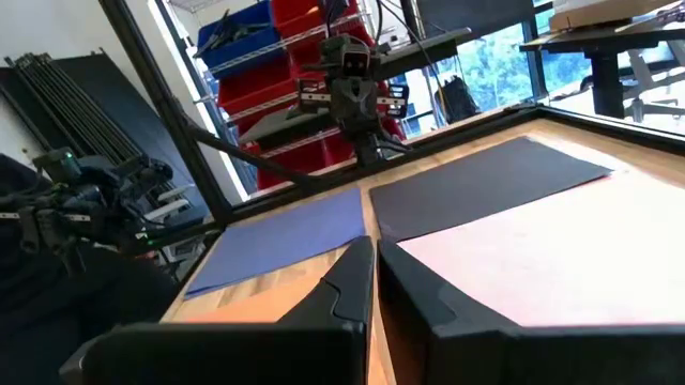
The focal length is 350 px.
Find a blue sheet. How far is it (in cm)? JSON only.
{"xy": [260, 246], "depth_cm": 60.5}
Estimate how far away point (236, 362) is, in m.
0.034
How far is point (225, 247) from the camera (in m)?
0.657
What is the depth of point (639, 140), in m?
0.499
